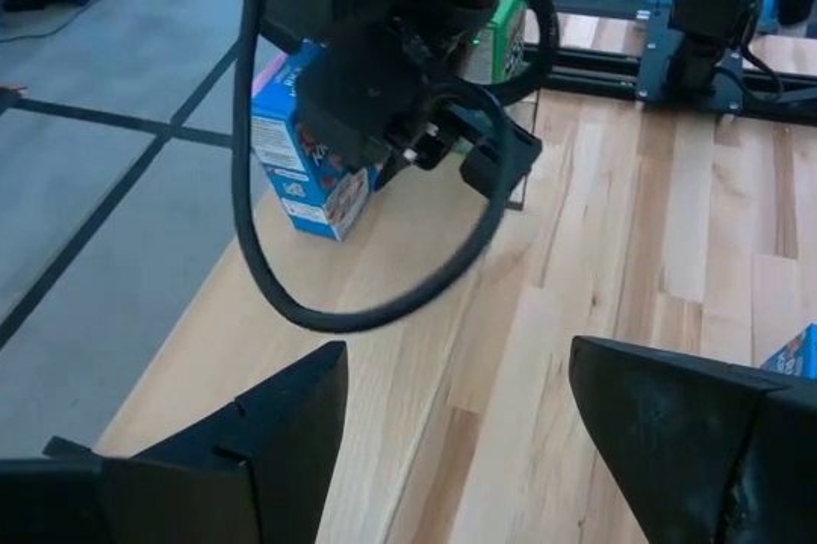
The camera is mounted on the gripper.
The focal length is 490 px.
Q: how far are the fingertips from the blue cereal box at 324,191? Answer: around 25.5 cm
